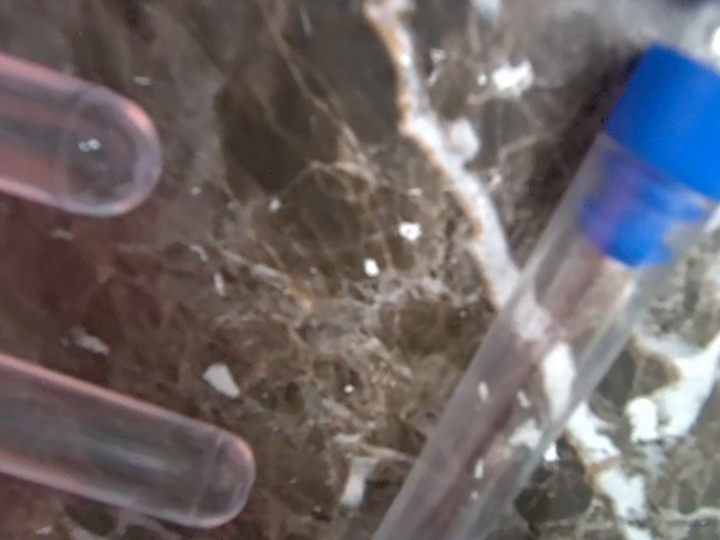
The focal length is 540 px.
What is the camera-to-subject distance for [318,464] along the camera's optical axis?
93mm

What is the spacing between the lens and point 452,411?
3.33 inches

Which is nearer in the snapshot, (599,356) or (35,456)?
(599,356)

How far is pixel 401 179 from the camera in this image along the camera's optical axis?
0.070 m

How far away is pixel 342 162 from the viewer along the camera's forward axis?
0.070 m

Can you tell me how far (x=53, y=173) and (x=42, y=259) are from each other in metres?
0.013

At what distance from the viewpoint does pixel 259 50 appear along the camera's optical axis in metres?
0.066

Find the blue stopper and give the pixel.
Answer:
(689, 129)

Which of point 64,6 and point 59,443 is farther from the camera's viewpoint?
point 59,443

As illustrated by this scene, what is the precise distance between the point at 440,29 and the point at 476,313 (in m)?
0.036

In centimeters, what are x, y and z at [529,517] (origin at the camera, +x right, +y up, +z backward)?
(3.0, -4.1, -9.3)

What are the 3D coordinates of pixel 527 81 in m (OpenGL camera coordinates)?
(0.020, 0.021, -0.063)

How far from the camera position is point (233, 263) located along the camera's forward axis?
79 mm

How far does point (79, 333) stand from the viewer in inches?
3.43

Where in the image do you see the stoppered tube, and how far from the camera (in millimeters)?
(501, 409), 83 millimeters

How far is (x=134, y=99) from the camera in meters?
0.071

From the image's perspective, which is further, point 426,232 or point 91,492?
point 91,492
